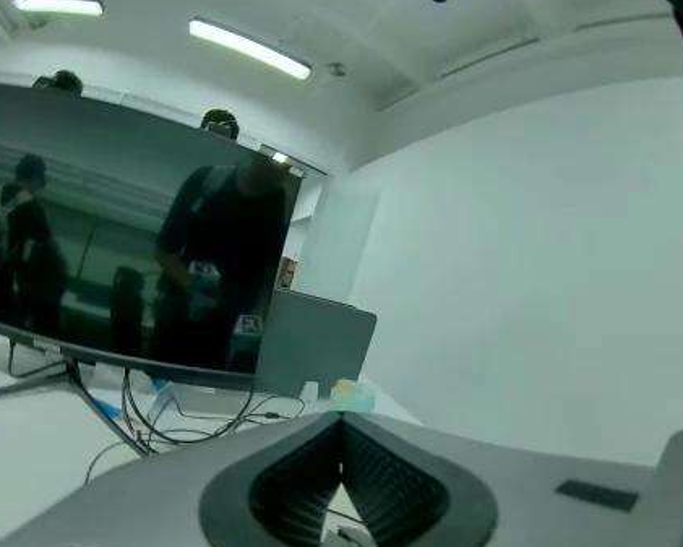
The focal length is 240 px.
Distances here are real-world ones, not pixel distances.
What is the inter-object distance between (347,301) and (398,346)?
77.1 cm

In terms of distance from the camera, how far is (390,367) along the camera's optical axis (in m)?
1.643

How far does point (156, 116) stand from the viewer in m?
0.272

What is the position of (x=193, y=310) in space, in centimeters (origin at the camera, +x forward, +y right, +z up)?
(31.6, -21.1, -5.1)

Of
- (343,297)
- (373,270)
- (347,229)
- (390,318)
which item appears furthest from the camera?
(347,229)

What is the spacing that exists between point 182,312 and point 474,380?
1346 mm

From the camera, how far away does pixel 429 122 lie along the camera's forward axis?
91.26 inches

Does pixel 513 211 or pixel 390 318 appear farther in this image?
pixel 390 318

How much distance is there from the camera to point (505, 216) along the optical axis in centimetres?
122.9

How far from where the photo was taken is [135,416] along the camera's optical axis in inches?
10.42

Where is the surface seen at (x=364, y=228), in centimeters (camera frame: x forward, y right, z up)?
(237.8, 22.1, 44.7)

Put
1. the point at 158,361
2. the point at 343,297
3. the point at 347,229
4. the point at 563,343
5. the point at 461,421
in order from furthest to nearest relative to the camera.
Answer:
the point at 347,229 → the point at 343,297 → the point at 461,421 → the point at 563,343 → the point at 158,361

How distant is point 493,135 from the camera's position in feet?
4.522

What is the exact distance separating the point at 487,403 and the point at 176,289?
137.2cm

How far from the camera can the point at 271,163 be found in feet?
1.211

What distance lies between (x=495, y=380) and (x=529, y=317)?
14.11 inches

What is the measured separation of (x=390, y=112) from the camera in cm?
299.8

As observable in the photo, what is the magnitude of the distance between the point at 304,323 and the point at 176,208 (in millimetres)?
334

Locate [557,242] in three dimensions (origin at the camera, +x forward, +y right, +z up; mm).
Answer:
(964, 1044, 169)

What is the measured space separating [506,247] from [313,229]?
2285 mm

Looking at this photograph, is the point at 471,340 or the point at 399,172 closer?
the point at 471,340

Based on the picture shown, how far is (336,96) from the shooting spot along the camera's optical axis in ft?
9.364

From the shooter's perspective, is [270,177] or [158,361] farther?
[270,177]
